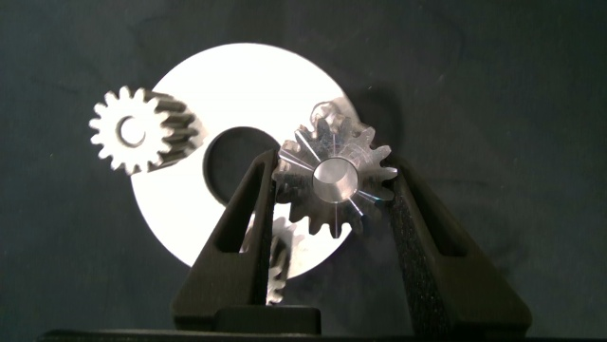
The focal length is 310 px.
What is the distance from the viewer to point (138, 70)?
178mm

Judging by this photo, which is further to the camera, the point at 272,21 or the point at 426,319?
the point at 272,21

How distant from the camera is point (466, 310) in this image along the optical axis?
6.5cm

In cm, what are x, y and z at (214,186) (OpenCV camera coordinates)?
(-5.3, 1.0, 18.4)

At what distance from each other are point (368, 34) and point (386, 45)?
11mm

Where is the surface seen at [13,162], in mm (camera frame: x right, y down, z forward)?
(-183, -5, 193)

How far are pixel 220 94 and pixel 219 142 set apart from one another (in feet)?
0.09

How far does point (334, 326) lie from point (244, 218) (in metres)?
0.14

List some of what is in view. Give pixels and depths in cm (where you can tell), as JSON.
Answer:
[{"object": "smaller gear", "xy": [140, 130], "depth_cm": 14.9}, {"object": "larger gear", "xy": [334, 180]}, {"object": "white disc plate", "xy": [246, 85], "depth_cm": 16.6}]

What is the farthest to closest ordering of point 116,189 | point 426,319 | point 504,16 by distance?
point 116,189 → point 504,16 → point 426,319

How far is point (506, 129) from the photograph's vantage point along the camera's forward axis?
0.17 m

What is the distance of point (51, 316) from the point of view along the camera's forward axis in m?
0.21

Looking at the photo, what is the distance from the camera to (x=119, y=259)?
198 mm

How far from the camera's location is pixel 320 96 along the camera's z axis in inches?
6.40

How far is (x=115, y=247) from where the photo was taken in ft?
0.65

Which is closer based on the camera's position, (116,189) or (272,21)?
(272,21)

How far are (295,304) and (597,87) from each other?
21.2 centimetres

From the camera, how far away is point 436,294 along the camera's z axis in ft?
0.23
